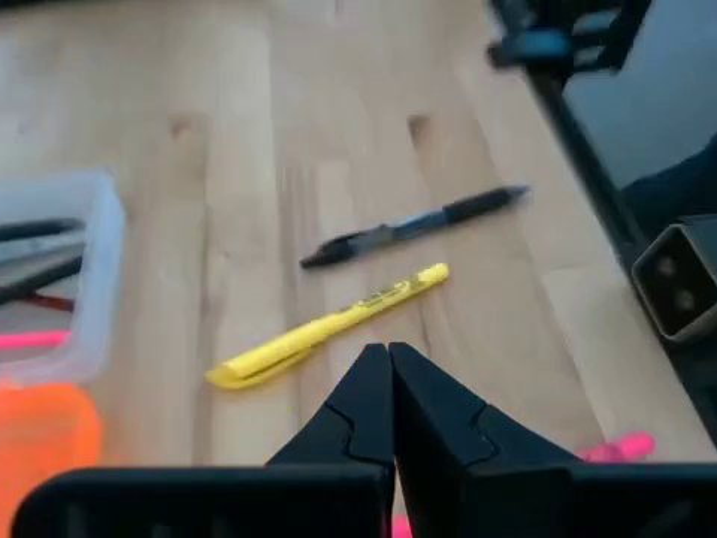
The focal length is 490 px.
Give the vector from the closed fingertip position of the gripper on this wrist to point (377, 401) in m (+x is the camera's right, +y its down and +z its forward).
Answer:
(-0.003, 0.000, -0.033)

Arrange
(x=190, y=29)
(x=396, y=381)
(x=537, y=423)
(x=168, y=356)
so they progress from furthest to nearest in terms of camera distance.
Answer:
(x=190, y=29) → (x=168, y=356) → (x=537, y=423) → (x=396, y=381)

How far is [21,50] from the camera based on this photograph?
43.6cm

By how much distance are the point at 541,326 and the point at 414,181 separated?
0.397 ft

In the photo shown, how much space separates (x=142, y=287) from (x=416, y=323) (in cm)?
16.1

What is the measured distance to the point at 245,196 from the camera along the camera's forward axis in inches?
12.52

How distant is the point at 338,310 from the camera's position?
0.266 metres

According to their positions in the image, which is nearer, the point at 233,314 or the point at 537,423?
the point at 537,423

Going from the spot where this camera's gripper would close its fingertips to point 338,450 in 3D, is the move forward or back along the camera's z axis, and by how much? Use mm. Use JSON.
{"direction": "back", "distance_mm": 49}

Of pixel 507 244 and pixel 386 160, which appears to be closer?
pixel 507 244

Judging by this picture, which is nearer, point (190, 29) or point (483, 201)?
point (483, 201)

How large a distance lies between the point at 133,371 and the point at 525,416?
201 millimetres

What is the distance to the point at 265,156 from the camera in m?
0.338

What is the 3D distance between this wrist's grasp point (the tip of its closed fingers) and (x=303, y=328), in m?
0.149

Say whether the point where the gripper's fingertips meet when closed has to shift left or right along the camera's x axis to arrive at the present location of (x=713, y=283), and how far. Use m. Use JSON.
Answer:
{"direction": "right", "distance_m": 0.141}

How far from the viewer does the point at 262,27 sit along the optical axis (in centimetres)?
42.9

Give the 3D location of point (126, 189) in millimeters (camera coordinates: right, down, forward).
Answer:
(-161, -55, 328)

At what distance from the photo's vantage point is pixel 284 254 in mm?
290

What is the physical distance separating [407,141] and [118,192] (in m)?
0.202

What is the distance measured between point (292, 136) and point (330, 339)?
16.4 centimetres

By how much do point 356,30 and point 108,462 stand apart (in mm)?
373

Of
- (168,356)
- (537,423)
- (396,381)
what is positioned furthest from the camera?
(168,356)

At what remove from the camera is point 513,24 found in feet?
1.334

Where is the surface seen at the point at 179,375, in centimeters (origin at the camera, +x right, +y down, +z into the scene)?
(-9.4, 5.6, 25.1)

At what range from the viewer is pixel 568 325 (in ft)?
0.833

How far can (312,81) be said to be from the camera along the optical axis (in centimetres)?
38.1

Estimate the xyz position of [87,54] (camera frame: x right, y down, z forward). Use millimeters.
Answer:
(-244, -193, 424)
